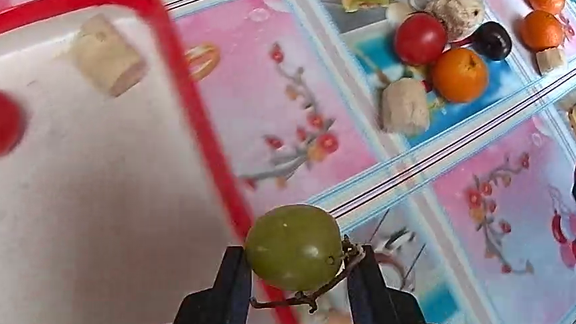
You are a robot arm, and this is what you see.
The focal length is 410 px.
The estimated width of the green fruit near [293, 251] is 27 mm.
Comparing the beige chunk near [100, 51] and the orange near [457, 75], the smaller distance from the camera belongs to the beige chunk.
